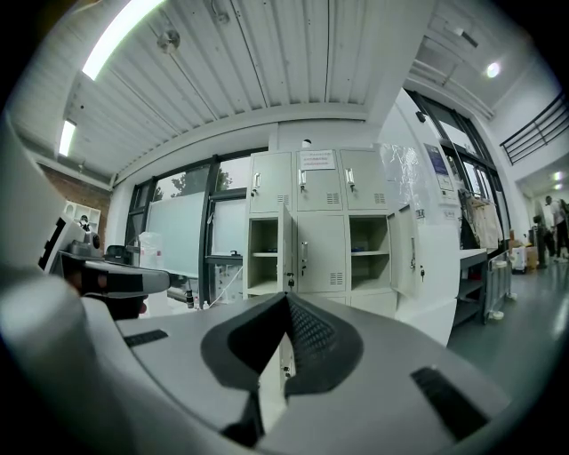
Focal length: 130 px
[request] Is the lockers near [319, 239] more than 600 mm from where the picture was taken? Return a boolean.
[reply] True
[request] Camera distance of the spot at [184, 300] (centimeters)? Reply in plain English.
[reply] Looking through the camera, the spot at [184, 300] is about 153.4 cm away.
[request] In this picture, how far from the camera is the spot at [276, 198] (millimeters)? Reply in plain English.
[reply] From the lens, the spot at [276, 198] is about 794 mm away.
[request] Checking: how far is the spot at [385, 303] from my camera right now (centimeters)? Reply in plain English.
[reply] The depth of the spot at [385, 303] is 61.0 cm.
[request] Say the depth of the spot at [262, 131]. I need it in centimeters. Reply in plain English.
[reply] The depth of the spot at [262, 131] is 151.1 cm.
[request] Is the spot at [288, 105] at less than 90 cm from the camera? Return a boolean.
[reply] False
